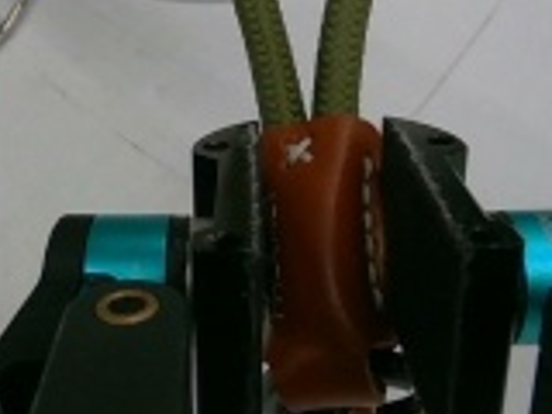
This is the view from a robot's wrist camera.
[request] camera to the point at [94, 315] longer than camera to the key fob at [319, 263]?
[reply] No.
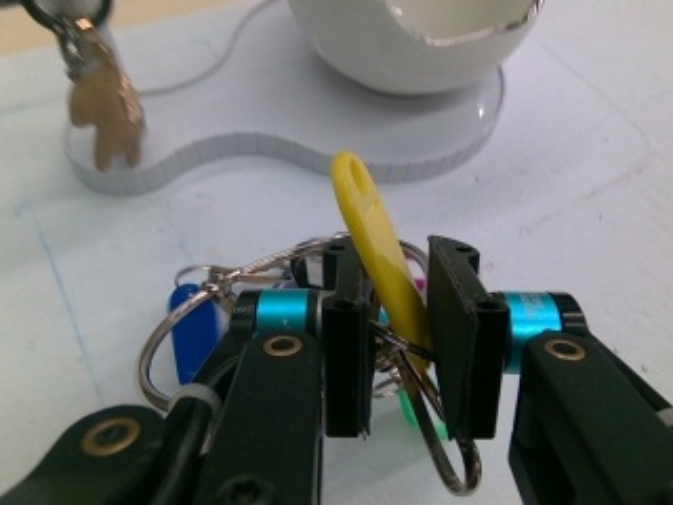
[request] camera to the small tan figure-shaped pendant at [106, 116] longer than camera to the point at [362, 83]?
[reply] No.
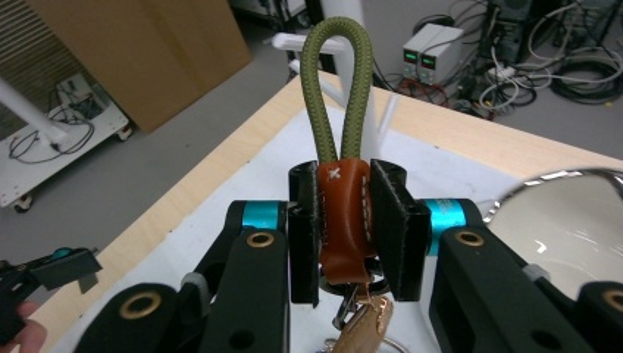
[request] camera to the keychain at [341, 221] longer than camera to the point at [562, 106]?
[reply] No.
